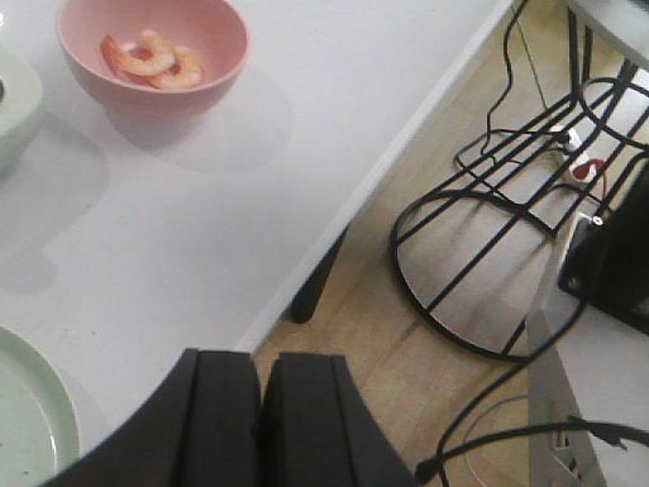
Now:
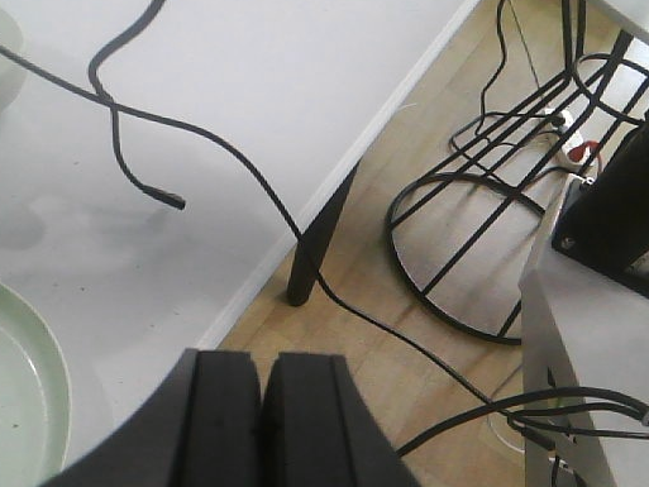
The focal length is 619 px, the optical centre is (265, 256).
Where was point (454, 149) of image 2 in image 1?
[460, 167]
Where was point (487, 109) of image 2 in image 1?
[494, 126]
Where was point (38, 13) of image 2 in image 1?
[52, 52]
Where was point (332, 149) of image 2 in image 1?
[338, 190]
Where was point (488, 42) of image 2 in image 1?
[495, 59]
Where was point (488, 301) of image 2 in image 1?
[492, 319]
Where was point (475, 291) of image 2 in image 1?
[479, 308]
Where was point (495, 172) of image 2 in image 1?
[500, 190]
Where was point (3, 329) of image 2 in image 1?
[15, 376]
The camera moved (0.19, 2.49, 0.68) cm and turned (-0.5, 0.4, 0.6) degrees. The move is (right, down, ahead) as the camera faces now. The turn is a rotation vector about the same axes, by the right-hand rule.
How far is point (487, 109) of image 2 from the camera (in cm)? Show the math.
In image 1: (494, 126)
Lens distortion: small
Without the rotation = (494, 126) rotated by (0.5, -0.4, -0.6) degrees = (488, 118)
Shift in y = 118 - 109 = 9 px, too small to triangulate
Depth ≈ 178.4 cm
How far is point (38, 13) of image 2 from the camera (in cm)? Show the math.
In image 1: (52, 52)
Lens distortion: small
Without the rotation = (52, 52) rotated by (0.5, -0.4, -0.6) degrees = (44, 48)
Shift in y = 48 - 13 = 35 px
Pixels from centre = 48 - 256 = -208 px
Depth = (focal length × move down - pixels from centre × move ahead) / shift = (619 × 2.49 - (-208) × 0.68) / 35 = (1541.31 - (-141.44)) / 35 = 1682.75 / 35 = 48.1 cm
